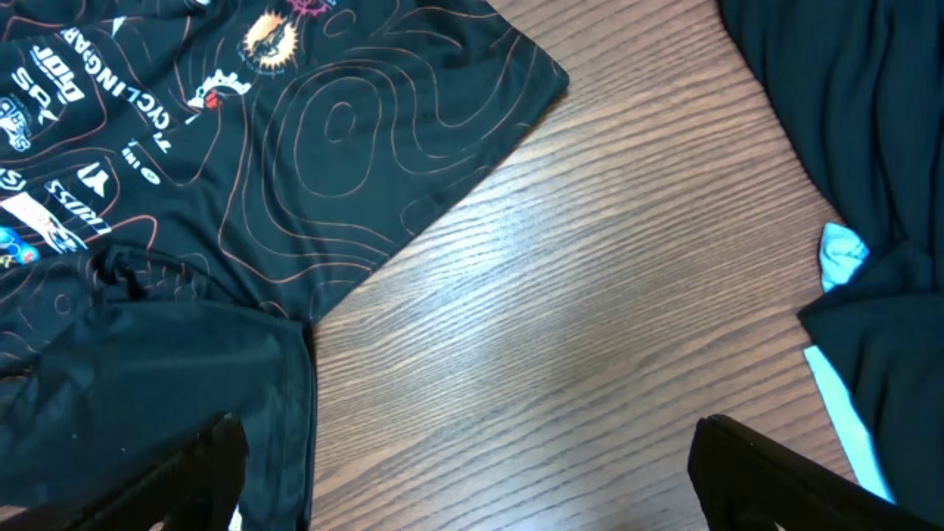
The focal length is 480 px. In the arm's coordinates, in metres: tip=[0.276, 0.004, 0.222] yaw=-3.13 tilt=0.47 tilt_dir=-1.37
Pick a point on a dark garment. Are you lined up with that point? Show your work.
Dark garment: pixel (844, 56)
Where the gripper would land: (501, 324)
Offset right in the picture ≈ 0.201 m
Offset up in the picture ≈ 0.161 m
Picture right, in the arm's axes = (cos(yaw), sin(yaw)) = (cos(-3.13), sin(-3.13)) = (-1.000, -0.012)
Picture up, in the arm's axes = (-sin(yaw), cos(yaw)) = (0.012, -1.000)
Move = offset right × picture right + offset up × picture up = 0.201 × (-1.000, -0.012) + 0.161 × (0.012, -1.000) = (-0.199, -0.163) m
New position = tip + move = (0.276, 0.004) + (-0.199, -0.163) = (0.077, -0.159) m
Distance to move = √((-0.199)² + (-0.163)²) = 0.257 m
Lined up (within 0.02 m)? 0.257 ≥ 0.02, so no
